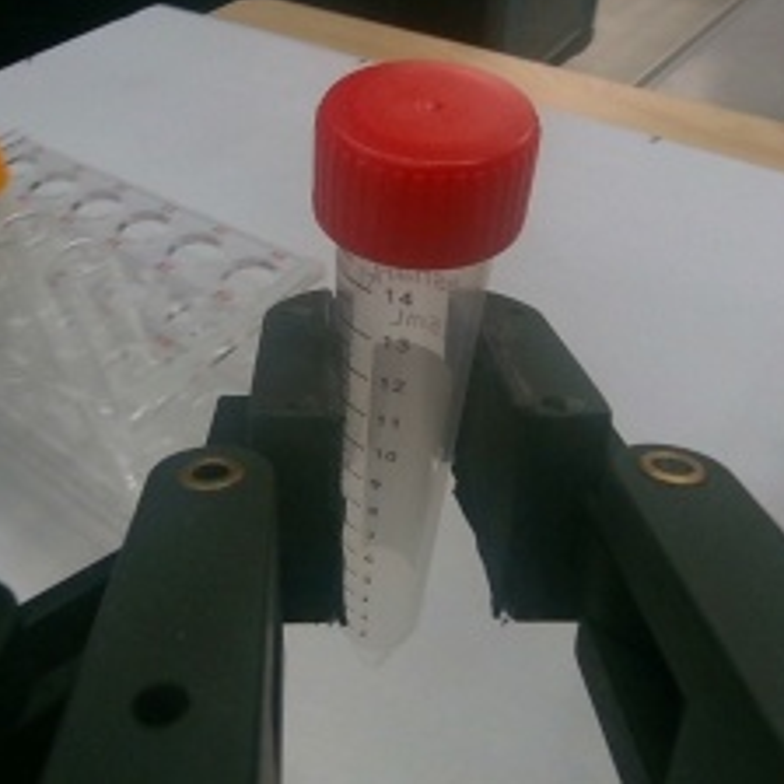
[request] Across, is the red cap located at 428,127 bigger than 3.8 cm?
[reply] No
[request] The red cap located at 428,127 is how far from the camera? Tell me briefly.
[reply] About 6.1 cm from the camera.
